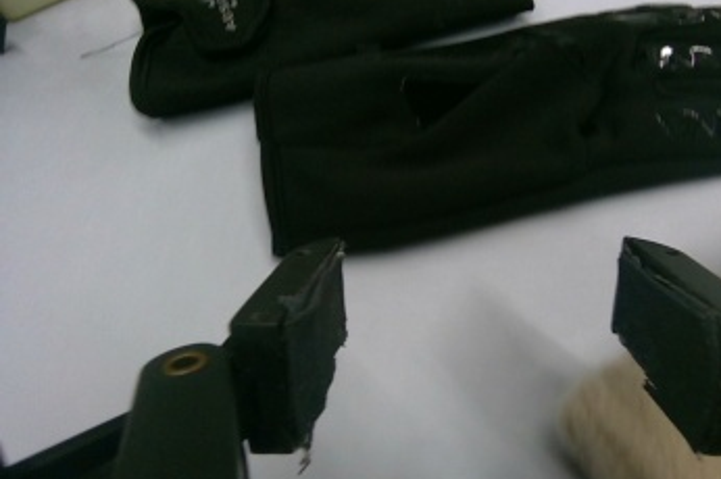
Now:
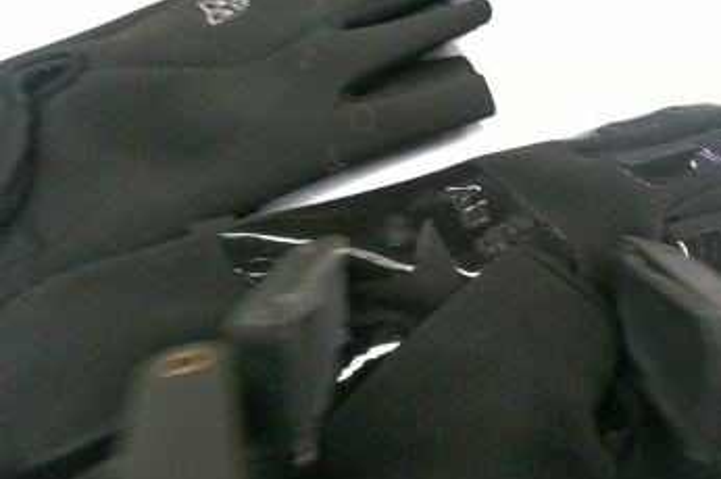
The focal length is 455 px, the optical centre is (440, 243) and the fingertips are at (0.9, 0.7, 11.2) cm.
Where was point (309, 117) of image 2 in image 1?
out of view
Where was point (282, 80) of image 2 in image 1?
out of view
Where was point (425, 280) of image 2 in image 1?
[495, 64]
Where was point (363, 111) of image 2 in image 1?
out of view
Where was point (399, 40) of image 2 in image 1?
out of view
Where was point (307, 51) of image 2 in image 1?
out of view
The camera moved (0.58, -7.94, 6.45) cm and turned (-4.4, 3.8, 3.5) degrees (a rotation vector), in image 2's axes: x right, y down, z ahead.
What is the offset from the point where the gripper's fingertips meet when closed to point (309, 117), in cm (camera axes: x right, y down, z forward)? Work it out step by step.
Same point in image 1: out of view, so can't triangulate
Depth ≈ 10.5 cm
Right of the camera = (x − centre x) × depth / focal length = (309 − 440) × 10.5 / 455 = -3.0 cm
Down from the camera = (y − centre y) × depth / focal length = (117 − 243) × 10.5 / 455 = -2.9 cm
From the fingertips = (right, down, depth) − fingertips = (-3.0, -2.9, 10.5) − (0.9, 0.7, 11.2) = (-3.9, -3.6, -0.7) cm
Between the fingers? no
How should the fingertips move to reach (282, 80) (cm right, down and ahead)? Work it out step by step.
Same point in image 1: out of view, so can't triangulate
Depth ≈ 10.7 cm
Right of the camera = (x − centre x) × depth / focal length = (282 − 440) × 10.7 / 455 = -3.7 cm
Down from the camera = (y − centre y) × depth / focal length = (80 − 243) × 10.7 / 455 = -3.8 cm
From the fingertips = (right, down, depth) − fingertips = (-3.7, -3.8, 10.7) − (0.9, 0.7, 11.2) = (-4.6, -4.5, -0.5) cm
Between the fingers? no
